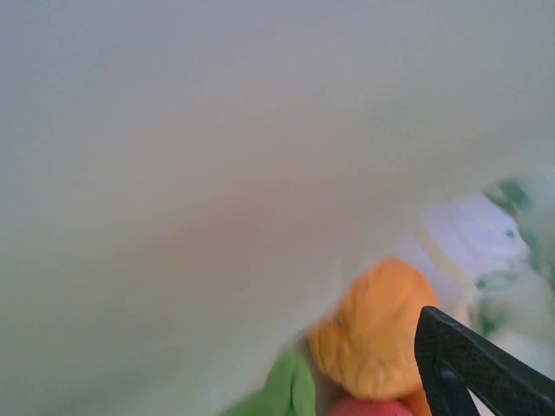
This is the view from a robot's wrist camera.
**Question:** Distance from camera: which is greater, point (x=368, y=226) or point (x=355, y=21)?
**Answer:** That's point (x=355, y=21).

**Question:** Is point (x=264, y=336) or point (x=318, y=72) the nearer one?
**Answer:** Point (x=264, y=336) is nearer the lens.

**Question:** Compute the depth of point (x=373, y=68) in camera coordinates.
**Answer:** Depth: 33.7 cm.

**Question:** Is the separation between point (x=391, y=45) and the camera under 20 cm?
**Answer:** nope

**Question:** Depth estimate for point (x=241, y=180), please.
**Answer:** It's roughly 21.5 cm from the lens.

